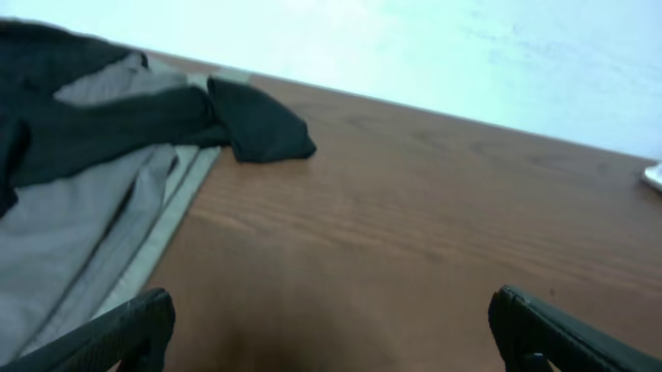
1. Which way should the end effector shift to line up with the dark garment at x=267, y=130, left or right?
Left.
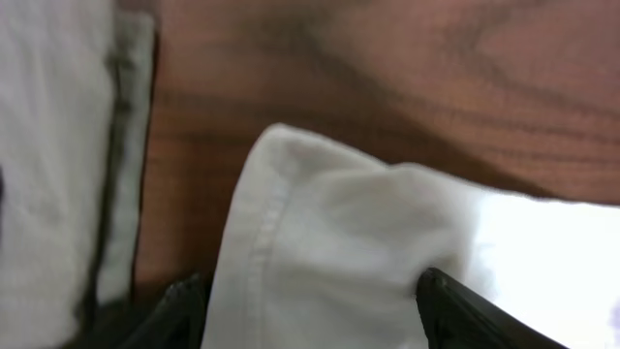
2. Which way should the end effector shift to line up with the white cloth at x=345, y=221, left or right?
Right.
